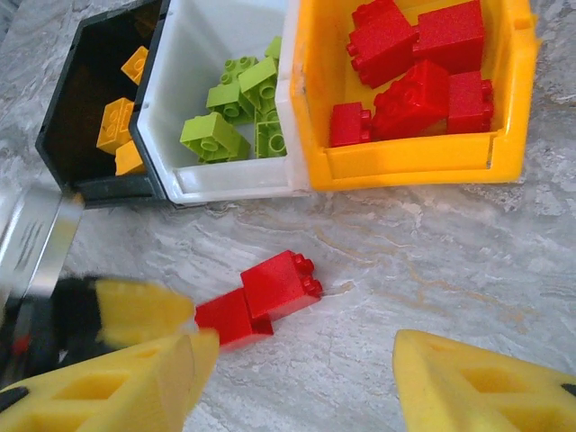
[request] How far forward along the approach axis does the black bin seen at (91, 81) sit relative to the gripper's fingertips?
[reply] 11.8 inches
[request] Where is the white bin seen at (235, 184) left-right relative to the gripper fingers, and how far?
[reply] 1.6 inches to the left
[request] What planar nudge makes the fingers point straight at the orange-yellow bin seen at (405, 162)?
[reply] 2.7 inches to the right, 0.5 inches up
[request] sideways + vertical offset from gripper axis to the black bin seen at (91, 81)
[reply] 7.7 inches to the left, 1.8 inches up
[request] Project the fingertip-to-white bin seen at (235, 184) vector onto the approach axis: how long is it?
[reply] 6.7 inches
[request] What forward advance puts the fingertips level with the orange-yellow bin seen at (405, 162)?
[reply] 5.1 inches
